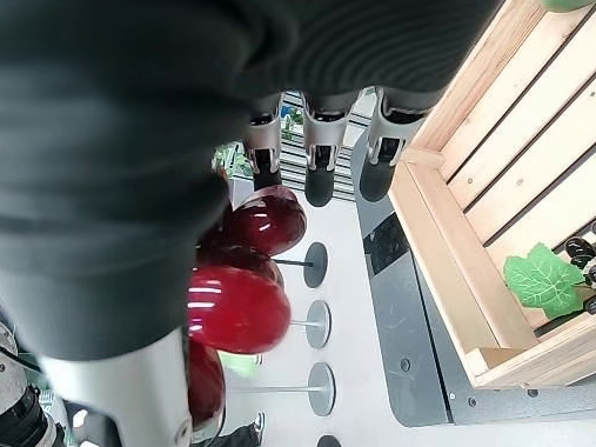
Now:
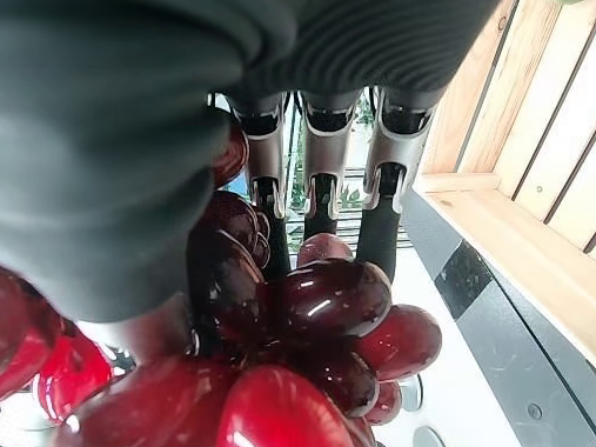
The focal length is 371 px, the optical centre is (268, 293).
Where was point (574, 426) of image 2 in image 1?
[428, 381]
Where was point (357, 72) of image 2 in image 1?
on the gripper
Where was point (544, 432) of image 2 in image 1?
[407, 381]
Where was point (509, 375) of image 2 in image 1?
[396, 333]
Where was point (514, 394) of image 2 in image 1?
[394, 348]
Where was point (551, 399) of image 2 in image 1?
[420, 358]
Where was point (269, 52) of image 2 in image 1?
on the gripper
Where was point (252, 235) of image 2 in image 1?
hidden
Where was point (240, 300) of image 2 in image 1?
moved
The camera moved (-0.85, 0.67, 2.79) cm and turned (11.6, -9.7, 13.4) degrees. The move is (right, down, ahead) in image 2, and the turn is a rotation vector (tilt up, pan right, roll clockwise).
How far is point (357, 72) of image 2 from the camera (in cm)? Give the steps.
In image 1: it moves with the camera, so can't triangulate
Depth ≈ 7.7 cm
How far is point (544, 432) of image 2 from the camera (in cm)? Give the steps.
In image 1: (407, 381)
Lens distortion: small
Without the rotation = (407, 381) rotated by (-11.6, 9.7, -13.4) degrees = (526, 428)
Disparity in x = 526 − 544 = -18 px
Pixels from centre = 526 − 268 = 258 px
Depth = (focal length × move right − pixels from centre × move ahead) / disparity = (371 × (-0.85) − 258 × 2.79) / (-18) = (-315.35 − 719.82) / (-18) = -1035.17 / (-18) = 57.5 cm
